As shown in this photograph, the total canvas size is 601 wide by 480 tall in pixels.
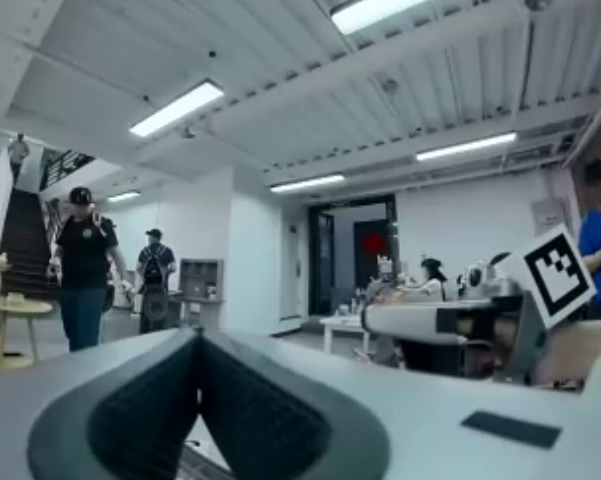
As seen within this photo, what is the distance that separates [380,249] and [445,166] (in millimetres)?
1854

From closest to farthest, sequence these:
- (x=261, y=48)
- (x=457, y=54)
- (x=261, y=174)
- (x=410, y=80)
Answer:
(x=261, y=48)
(x=457, y=54)
(x=410, y=80)
(x=261, y=174)

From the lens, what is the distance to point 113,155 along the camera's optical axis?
11.229 ft

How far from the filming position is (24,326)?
2.638 meters

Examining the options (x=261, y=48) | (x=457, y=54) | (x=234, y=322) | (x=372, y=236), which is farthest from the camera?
(x=372, y=236)

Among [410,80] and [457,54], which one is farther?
[410,80]

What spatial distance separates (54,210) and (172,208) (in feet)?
8.897

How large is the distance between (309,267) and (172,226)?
8.912 ft

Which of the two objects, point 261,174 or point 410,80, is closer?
point 410,80

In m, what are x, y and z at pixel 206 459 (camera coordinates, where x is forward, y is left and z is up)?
(0.632, 0.182, -0.533)

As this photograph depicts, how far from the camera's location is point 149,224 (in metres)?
4.817

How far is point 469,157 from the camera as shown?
435.5 centimetres

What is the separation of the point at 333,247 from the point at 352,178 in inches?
65.30

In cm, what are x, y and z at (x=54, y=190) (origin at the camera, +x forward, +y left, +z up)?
(450.7, 480.7, 84.0)

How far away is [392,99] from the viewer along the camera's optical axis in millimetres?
3083

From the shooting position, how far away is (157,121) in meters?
2.286

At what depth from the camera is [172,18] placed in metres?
1.633

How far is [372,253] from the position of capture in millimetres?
5902

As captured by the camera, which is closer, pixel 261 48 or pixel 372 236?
pixel 261 48

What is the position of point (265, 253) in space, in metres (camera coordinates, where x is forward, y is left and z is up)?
(4.975, 0.555, -0.234)

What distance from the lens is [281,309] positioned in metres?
5.343

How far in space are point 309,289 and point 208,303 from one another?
2356mm

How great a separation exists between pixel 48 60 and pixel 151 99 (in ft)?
3.932
